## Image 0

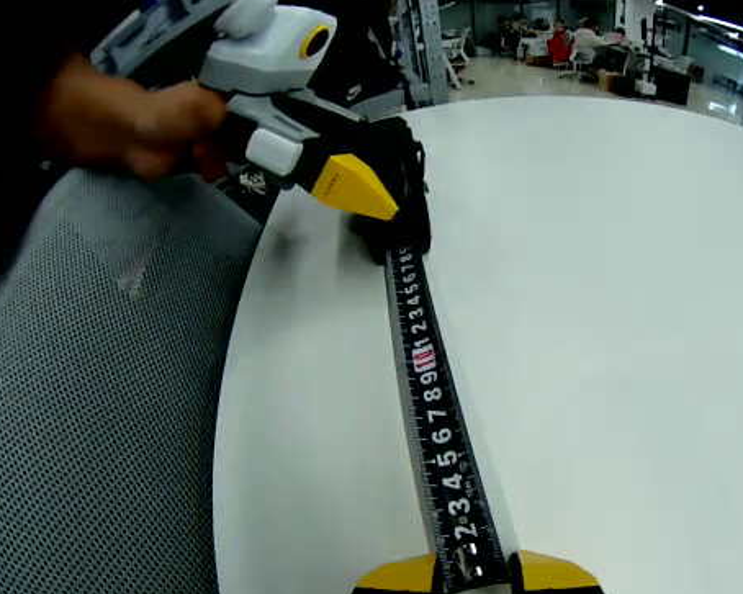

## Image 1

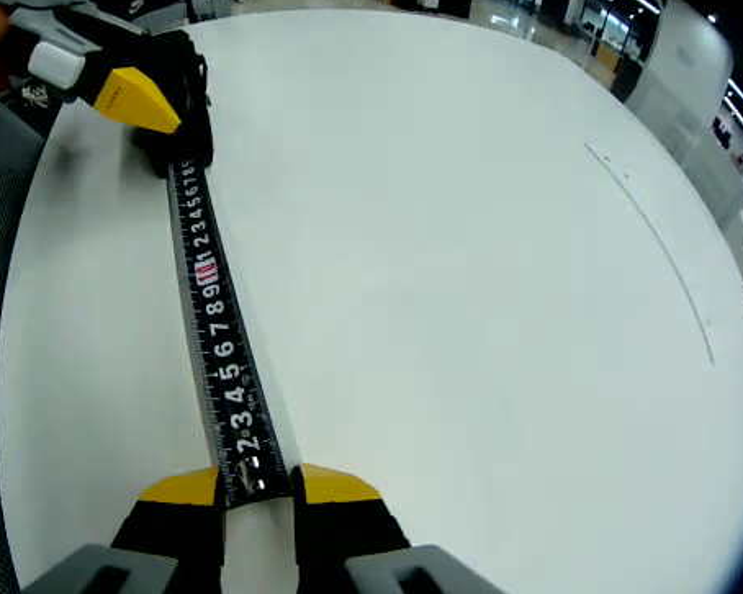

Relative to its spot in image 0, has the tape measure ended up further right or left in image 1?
left
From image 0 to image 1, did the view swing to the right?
yes
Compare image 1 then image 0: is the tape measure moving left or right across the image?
right
